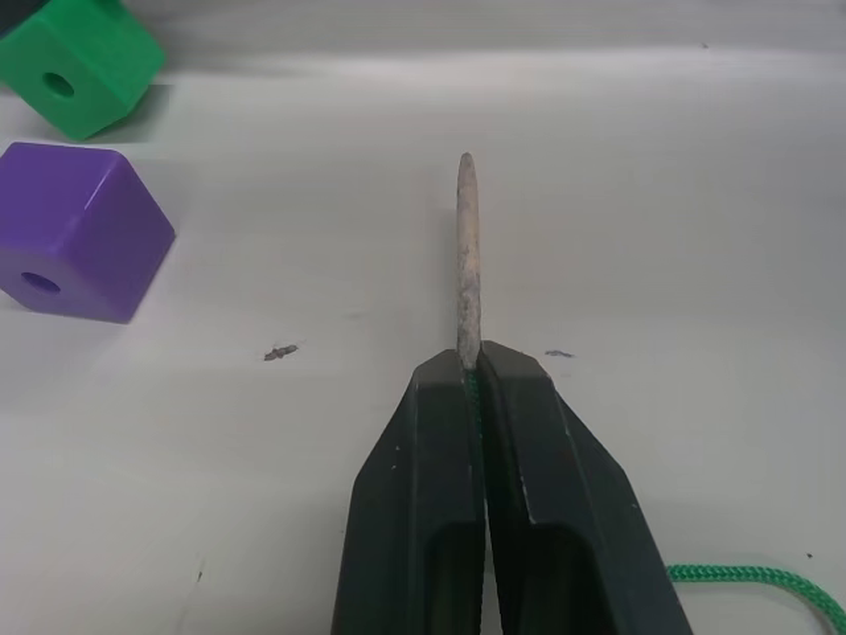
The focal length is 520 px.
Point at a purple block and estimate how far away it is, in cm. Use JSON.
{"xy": [79, 232], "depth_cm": 10.4}
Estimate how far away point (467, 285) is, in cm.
10.3
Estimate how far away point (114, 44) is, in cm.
14.0
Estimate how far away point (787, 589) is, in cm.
8.6
